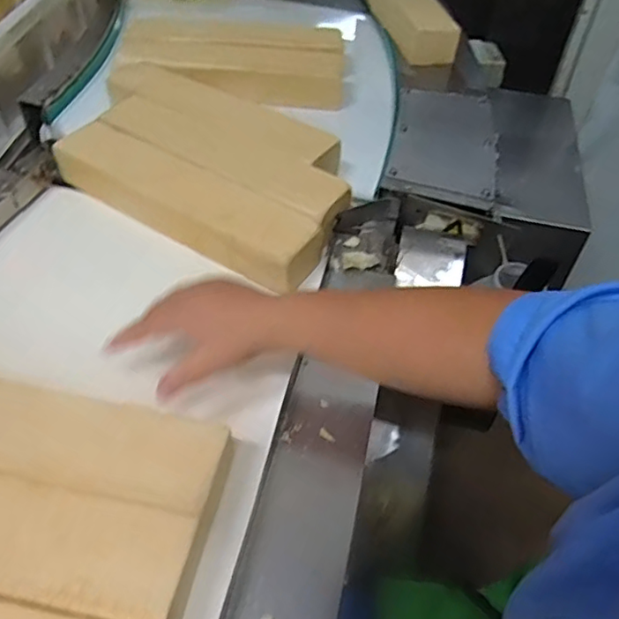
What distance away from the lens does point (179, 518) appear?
1.352 feet

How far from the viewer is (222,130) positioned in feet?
2.46

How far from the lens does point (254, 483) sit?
493mm

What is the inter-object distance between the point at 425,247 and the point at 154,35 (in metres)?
0.62

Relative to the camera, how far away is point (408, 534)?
24.09 inches

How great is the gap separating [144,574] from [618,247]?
1240mm

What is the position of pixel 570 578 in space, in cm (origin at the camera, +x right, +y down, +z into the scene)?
(13.6, 14.1, 30.0)

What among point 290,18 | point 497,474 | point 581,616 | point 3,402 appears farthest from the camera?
point 290,18

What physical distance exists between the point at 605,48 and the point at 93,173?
0.88 metres

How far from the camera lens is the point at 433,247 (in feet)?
2.22

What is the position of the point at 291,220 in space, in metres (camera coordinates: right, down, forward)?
(-0.020, -0.099, 0.639)

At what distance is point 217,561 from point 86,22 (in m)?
1.06

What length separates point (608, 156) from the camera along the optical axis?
1.15 meters

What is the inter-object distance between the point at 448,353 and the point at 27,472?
0.33 meters

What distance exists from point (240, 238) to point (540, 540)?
44.7 cm

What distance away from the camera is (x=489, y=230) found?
73.7 centimetres

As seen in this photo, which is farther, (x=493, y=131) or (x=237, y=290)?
(x=493, y=131)

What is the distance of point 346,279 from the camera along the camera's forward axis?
0.66 m

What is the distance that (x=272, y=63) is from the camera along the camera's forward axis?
0.89 m

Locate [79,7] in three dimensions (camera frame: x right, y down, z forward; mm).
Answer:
(-436, -573, 1089)

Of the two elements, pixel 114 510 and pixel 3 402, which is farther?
pixel 3 402

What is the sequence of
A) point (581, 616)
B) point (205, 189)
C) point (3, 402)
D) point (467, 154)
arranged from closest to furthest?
point (581, 616) < point (3, 402) < point (205, 189) < point (467, 154)

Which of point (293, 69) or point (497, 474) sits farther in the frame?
point (293, 69)
